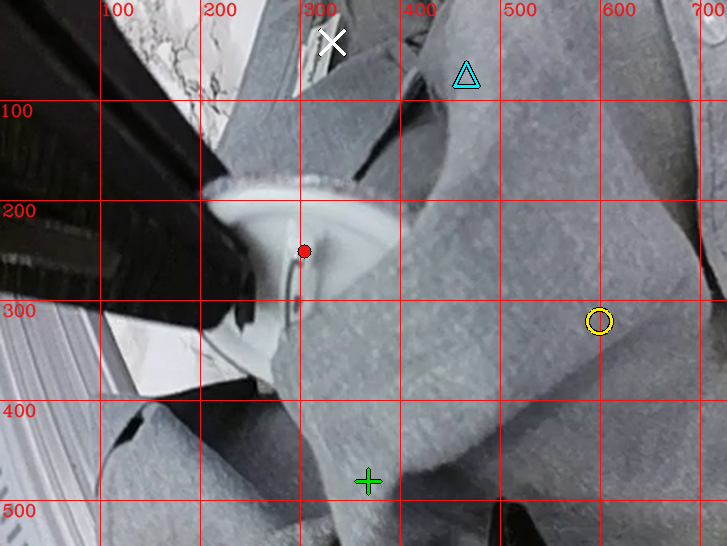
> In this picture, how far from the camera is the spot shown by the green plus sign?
2.9 inches
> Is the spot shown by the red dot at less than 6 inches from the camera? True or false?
True
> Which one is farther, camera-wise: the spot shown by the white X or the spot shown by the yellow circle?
The spot shown by the white X
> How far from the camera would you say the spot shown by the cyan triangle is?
3.4 inches
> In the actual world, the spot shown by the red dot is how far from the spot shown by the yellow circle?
1.6 inches
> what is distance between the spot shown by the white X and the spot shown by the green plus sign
8.1 inches
